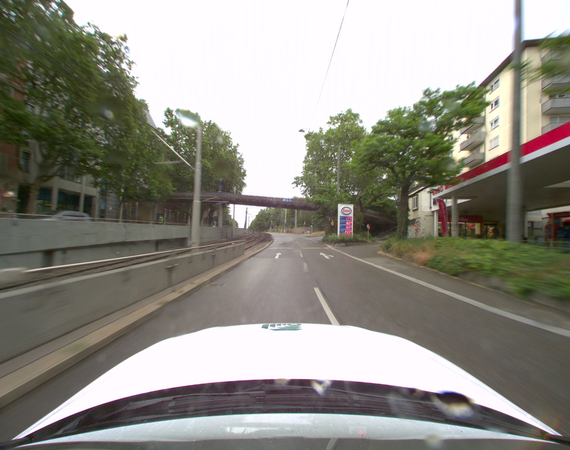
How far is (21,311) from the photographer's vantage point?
8.68 feet

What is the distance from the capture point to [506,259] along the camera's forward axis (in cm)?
697

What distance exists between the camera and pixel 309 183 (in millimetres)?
38583

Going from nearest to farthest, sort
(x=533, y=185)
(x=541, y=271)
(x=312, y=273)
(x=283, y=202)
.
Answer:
(x=541, y=271) < (x=312, y=273) < (x=533, y=185) < (x=283, y=202)

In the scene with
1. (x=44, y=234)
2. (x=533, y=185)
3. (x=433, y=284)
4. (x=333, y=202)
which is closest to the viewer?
(x=433, y=284)

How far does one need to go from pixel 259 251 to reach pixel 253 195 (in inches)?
776

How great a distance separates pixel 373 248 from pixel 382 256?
6.88 metres

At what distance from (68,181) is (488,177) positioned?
42605 mm

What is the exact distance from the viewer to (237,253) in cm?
1378

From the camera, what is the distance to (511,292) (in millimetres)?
6130

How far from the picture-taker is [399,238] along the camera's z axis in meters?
18.1

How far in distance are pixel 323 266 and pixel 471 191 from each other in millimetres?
16886

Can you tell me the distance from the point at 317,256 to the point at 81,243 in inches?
543

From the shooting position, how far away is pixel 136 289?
469 centimetres

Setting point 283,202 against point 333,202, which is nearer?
point 333,202

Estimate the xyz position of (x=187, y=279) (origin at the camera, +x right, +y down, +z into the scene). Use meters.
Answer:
(-2.90, 1.58, 7.06)

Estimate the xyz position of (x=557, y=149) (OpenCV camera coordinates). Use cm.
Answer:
(1195, -327, 1113)

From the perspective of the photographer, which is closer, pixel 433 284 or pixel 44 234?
pixel 433 284

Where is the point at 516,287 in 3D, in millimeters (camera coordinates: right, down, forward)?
(5403, 1446, 5816)

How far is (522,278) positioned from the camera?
581cm

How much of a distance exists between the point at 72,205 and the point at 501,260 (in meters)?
46.2

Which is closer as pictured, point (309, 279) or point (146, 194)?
point (309, 279)

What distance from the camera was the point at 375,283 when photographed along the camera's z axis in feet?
24.4
